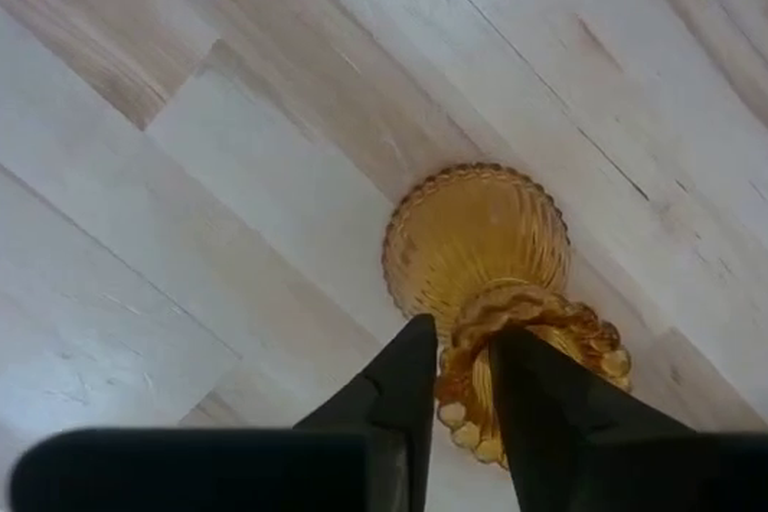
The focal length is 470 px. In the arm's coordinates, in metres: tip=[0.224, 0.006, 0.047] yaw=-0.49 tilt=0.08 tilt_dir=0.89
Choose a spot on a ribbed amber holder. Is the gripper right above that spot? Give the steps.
Ribbed amber holder: at (474, 258)
Spot straight below the gripper: (465, 336)
Gap right in the image ~ 0.003 m
Gap up in the image ~ 0.015 m
Image right, in the arm's axes = (cos(yaw), sin(yaw)) = (cos(-0.49), sin(-0.49)) = (0.882, -0.471)
Image up, in the arm's axes = (-sin(yaw), cos(yaw)) = (0.471, 0.882)
Move = gap right * image right + gap up * image up = 0.003 * (0.882, -0.471) + 0.015 * (0.471, 0.882) = (0.010, 0.012) m
New position = tip + move = (0.224, 0.006) + (0.010, 0.012) = (0.234, 0.018) m
Length of the move = sqrt(0.010**2 + 0.012**2) = 0.016 m
Lined up (within 0.02 m)? 0.016 < 0.02, so yes
